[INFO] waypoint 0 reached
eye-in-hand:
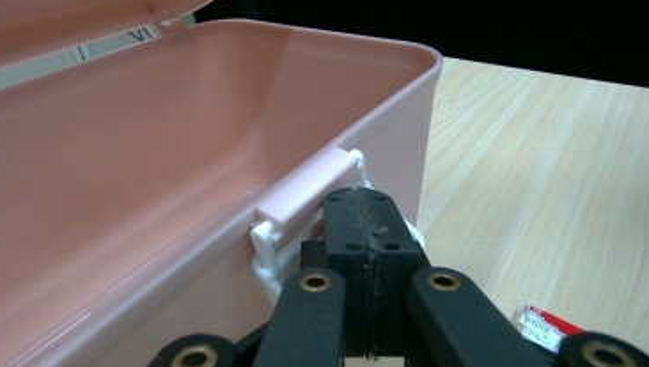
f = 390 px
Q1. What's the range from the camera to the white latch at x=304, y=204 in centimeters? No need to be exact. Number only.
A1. 8

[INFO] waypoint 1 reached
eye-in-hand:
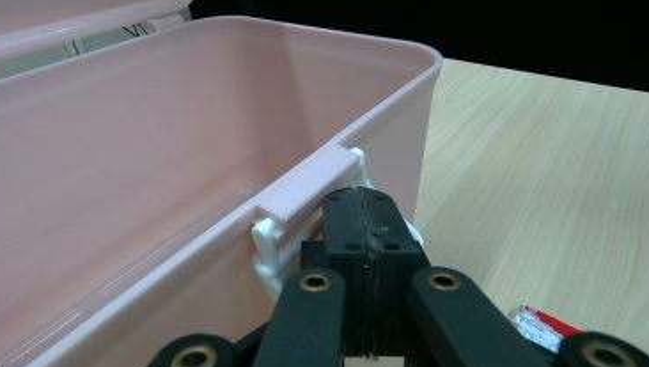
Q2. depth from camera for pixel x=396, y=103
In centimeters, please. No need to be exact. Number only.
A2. 14

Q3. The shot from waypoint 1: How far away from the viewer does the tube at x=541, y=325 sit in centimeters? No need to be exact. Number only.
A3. 19

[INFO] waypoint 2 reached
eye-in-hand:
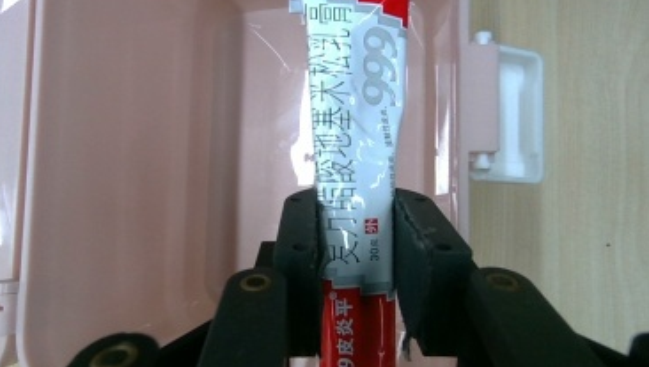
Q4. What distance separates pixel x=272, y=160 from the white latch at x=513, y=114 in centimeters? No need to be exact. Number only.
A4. 16

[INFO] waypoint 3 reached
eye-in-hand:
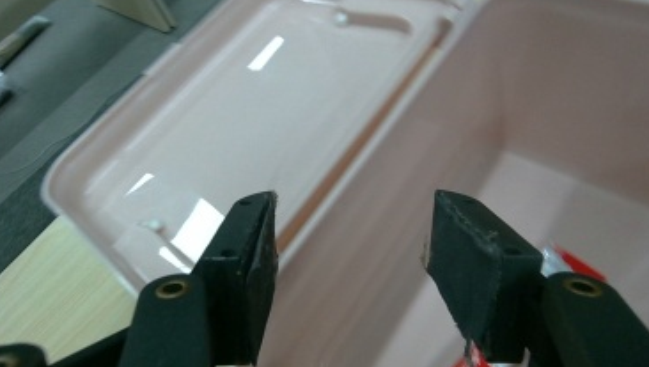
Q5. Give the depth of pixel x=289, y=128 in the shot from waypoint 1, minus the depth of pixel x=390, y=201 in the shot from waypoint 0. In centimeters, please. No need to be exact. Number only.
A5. 17

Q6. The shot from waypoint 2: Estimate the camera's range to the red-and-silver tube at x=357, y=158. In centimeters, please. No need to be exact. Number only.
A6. 8

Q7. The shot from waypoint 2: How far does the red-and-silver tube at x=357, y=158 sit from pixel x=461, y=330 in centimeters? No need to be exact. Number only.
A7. 4

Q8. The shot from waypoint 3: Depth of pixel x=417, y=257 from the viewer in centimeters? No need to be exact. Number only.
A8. 26

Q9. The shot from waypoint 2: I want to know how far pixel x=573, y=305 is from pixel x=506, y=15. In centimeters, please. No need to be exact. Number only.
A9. 18

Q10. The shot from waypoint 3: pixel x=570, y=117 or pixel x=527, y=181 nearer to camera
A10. pixel x=570, y=117

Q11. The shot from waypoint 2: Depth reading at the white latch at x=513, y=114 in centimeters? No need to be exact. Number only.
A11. 13

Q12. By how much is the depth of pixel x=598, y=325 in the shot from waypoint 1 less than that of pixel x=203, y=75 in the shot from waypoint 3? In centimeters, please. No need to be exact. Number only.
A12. 7

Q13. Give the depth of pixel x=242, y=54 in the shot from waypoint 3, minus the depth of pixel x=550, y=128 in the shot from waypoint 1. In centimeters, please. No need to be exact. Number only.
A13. -10

